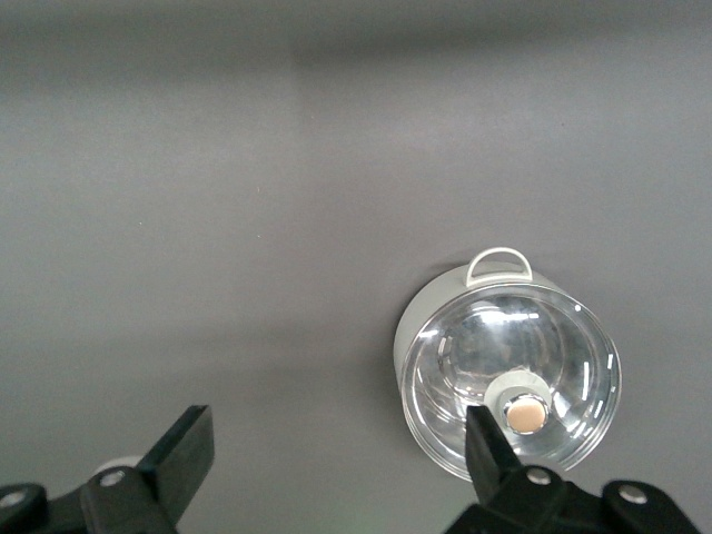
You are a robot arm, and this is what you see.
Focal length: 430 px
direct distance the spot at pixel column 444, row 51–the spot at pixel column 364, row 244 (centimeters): 26.3
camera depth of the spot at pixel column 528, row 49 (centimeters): 53.3
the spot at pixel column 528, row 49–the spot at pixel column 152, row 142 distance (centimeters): 49.9
